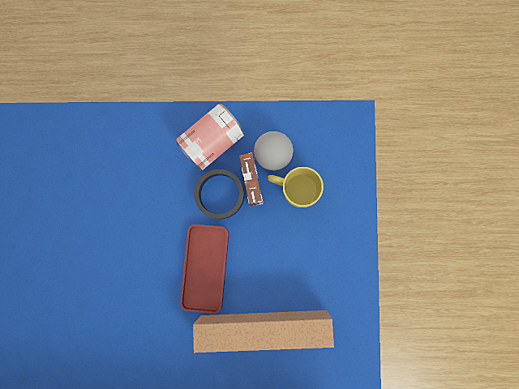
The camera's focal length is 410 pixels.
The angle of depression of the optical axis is 84 deg.
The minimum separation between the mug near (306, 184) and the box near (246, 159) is 0.7 in.
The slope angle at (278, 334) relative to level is 0 deg.
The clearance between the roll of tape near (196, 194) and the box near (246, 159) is 0.3 in.
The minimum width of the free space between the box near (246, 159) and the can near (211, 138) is 1.2 in.
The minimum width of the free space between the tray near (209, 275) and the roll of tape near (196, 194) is 0.5 in.
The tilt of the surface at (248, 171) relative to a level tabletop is 0 deg.
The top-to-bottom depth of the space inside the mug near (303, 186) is 2.3 in.
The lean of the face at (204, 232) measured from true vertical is 90 deg.
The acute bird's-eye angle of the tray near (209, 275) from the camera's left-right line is 85 deg.
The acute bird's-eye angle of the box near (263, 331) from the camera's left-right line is 3 deg.
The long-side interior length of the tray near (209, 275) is 6.0 in.
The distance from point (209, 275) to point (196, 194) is 6.0 in.
